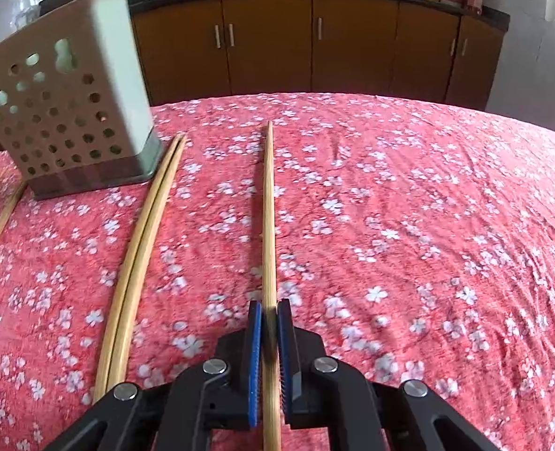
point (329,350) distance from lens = 4.6 inches
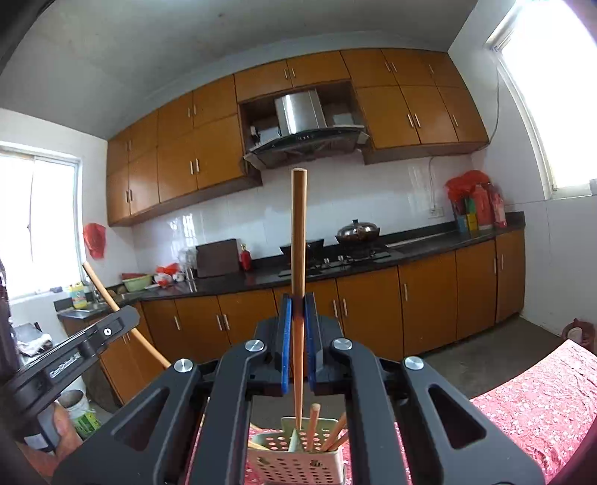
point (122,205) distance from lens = 67.6 inches
